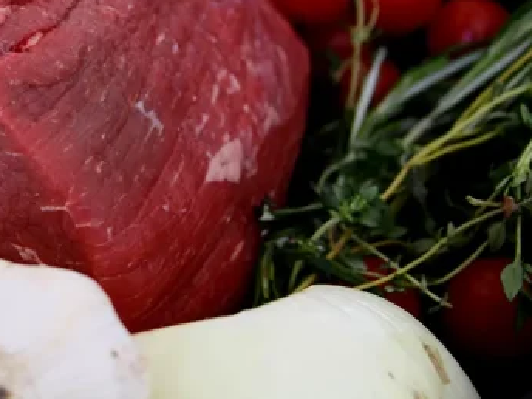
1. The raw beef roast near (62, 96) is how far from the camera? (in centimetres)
The raw beef roast near (62, 96) sits about 30.8 centimeters away.
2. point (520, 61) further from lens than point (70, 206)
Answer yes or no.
yes
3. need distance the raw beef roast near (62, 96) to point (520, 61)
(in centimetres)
14.0 centimeters
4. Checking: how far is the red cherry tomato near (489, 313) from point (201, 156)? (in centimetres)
Estimated: 8.8 centimeters.
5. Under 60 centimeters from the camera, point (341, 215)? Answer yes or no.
yes
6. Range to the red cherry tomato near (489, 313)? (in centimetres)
Depth: 34.3 centimeters.
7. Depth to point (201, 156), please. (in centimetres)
33.9 centimeters.
